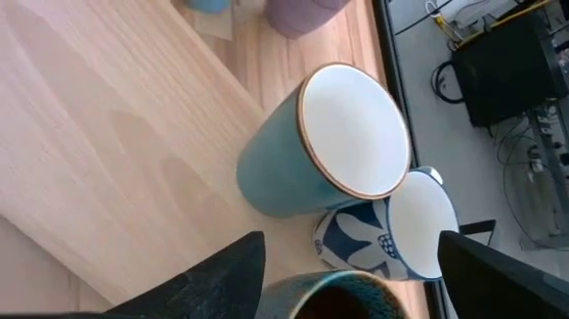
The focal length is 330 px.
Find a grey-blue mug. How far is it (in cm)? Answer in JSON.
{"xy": [323, 157], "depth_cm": 19.7}
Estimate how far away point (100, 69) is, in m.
0.25
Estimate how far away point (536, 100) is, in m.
2.11
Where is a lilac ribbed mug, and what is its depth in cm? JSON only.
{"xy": [297, 15], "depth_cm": 36.8}
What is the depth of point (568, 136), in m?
2.26
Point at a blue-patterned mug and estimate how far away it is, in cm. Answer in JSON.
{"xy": [376, 236], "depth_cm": 24.1}
